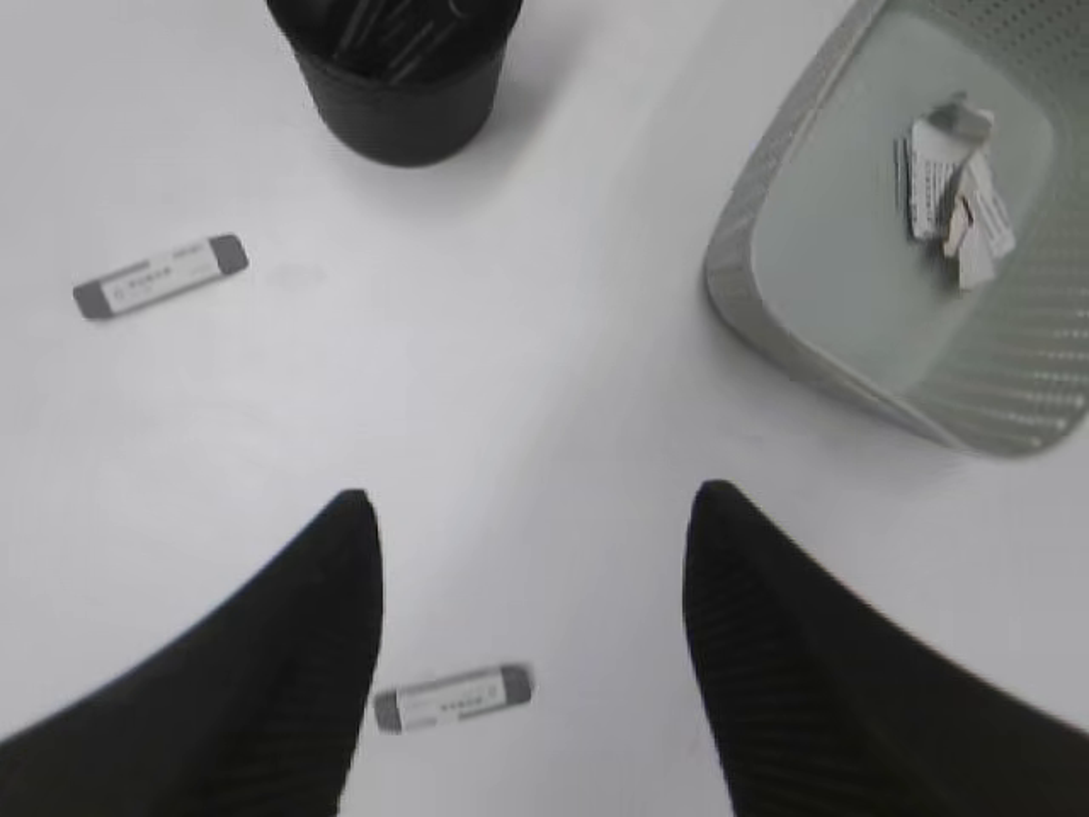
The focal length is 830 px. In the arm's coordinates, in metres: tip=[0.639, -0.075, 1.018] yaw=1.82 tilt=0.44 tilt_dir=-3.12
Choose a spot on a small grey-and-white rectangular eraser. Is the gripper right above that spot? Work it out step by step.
Small grey-and-white rectangular eraser: pixel (201, 262)
Where the gripper would land: (471, 434)
Gap right in the image ≈ -0.108 m
Gap up in the image ≈ 0.071 m
Image right, in the arm's axes = (cos(yaw), sin(yaw)) = (cos(1.82), sin(1.82)) = (-0.247, 0.969)
Image up, in the arm's axes = (-sin(yaw), cos(yaw)) = (-0.969, -0.247)
Move = gap right * image right + gap up * image up = -0.108 * (-0.247, 0.969) + 0.071 * (-0.969, -0.247) = (-0.042, -0.122) m
Target = tip + move = (0.639, -0.075) + (-0.042, -0.122) = (0.597, -0.197) m
Distance to move = sqrt((-0.042)^2 + (-0.122)^2) = 0.129 m
Lined up (within 0.02 m)? 0.129 >= 0.02, so no
